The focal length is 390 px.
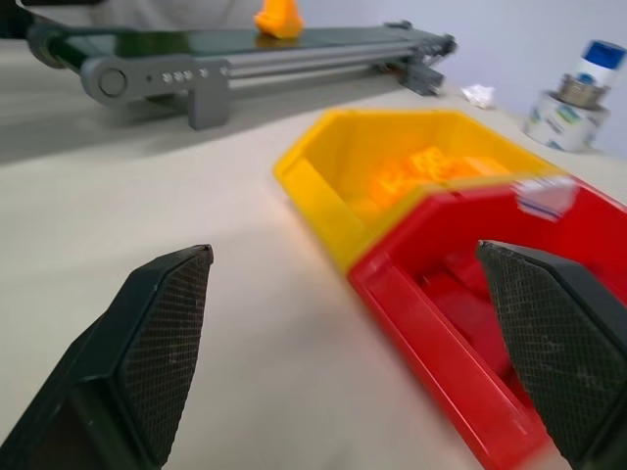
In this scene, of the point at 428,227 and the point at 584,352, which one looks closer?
the point at 584,352

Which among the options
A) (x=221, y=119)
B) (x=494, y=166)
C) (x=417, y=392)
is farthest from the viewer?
(x=221, y=119)

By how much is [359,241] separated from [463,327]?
73 mm

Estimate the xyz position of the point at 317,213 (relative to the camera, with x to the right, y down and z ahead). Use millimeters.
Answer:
(5, -12, 258)

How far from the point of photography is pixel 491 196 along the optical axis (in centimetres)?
21.4

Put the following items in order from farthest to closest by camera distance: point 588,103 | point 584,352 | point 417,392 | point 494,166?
point 588,103 → point 494,166 → point 417,392 → point 584,352

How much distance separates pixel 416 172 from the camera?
0.329 m

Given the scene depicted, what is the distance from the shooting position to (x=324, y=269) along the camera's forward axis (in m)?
0.259

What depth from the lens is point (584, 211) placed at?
0.260 metres

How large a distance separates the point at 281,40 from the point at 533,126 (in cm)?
39.6

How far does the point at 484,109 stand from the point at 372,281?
58.2 centimetres

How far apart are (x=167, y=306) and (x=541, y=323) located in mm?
72

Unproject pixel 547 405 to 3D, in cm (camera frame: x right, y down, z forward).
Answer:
(4.6, 3.4, 7.3)

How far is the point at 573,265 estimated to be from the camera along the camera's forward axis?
7.4 cm

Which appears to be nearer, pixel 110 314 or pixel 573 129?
pixel 110 314

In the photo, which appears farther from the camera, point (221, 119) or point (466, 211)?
point (221, 119)

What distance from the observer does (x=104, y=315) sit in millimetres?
64

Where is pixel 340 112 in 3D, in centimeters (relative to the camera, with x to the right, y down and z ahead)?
(2.2, -8.8, 28.2)

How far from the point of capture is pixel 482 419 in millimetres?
155

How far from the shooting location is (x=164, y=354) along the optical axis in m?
0.070

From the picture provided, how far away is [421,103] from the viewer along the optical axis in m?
0.624

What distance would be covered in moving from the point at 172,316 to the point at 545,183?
24.4 centimetres

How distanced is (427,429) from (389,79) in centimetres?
63.4
